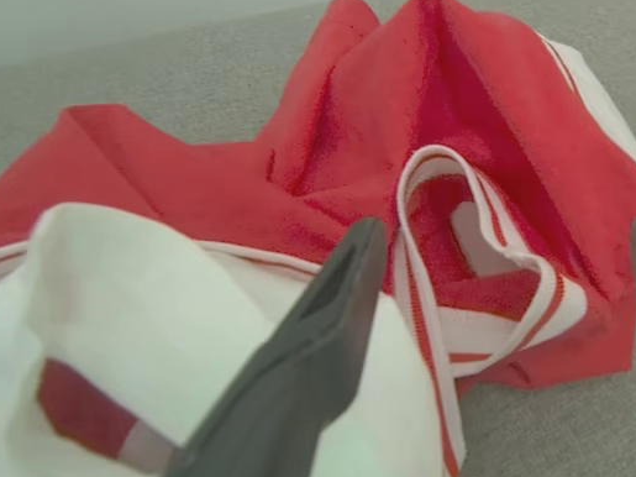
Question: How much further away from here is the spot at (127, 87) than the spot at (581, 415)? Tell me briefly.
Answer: 13.1 cm behind.

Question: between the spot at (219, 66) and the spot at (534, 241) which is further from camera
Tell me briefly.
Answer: Probably the spot at (219, 66).

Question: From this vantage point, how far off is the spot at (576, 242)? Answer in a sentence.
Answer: The spot at (576, 242) sits about 16.8 cm away.

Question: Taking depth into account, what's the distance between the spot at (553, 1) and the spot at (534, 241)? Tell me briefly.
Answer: Best guess: 24.0 cm.

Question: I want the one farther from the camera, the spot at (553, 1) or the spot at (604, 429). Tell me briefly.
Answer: The spot at (553, 1), I'd say.

